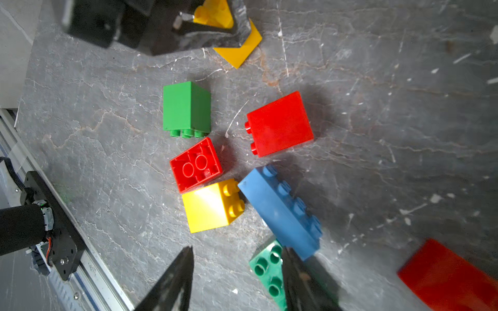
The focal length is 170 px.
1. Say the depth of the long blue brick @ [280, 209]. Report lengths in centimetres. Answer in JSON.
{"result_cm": 11.8}
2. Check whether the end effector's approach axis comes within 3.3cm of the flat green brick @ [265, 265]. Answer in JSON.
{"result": false}
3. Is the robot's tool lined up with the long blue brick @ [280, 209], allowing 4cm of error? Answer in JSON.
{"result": true}
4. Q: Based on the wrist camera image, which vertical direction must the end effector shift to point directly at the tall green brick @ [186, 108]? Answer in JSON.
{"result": "up"}
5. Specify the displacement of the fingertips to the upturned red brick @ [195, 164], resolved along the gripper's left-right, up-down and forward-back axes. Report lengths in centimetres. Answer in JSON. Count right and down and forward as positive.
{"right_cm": -4.3, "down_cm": -0.9, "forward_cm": 7.8}
